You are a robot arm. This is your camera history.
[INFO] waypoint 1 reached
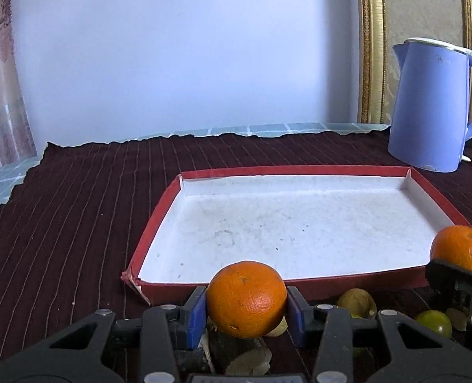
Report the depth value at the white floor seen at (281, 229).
30.6 centimetres

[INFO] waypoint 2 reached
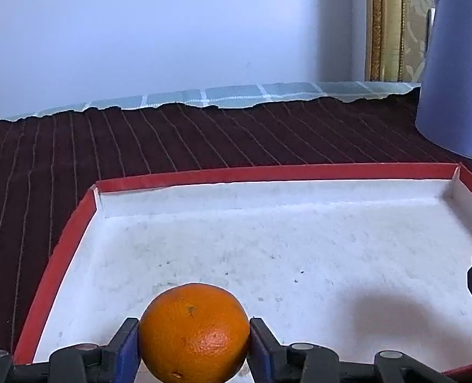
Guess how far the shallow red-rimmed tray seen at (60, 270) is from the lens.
22.9 centimetres

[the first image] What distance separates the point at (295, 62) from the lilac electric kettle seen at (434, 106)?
51.2 centimetres

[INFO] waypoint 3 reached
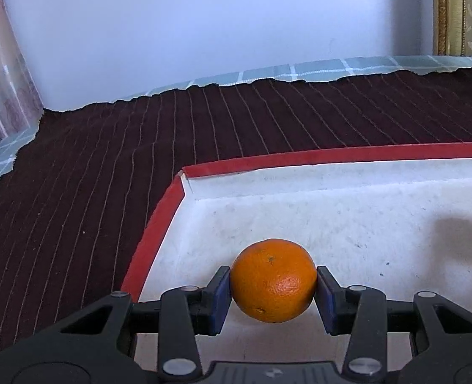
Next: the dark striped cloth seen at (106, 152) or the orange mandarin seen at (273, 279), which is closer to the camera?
The orange mandarin

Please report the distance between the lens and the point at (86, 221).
28.9 centimetres

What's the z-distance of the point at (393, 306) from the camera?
8.8 centimetres

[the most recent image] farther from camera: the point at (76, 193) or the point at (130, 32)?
The point at (130, 32)

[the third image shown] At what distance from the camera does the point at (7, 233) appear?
30.8 centimetres

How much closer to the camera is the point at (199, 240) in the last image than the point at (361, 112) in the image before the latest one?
28.9 centimetres

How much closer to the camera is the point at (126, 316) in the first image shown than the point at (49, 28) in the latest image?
55.5 centimetres

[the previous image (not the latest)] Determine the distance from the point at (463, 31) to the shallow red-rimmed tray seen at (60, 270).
45.6 centimetres

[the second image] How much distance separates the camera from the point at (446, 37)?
40.0 centimetres

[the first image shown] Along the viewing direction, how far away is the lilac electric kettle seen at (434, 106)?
40.0 centimetres

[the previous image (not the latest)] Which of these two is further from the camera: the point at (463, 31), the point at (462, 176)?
The point at (463, 31)

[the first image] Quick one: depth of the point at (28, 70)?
85.9 centimetres

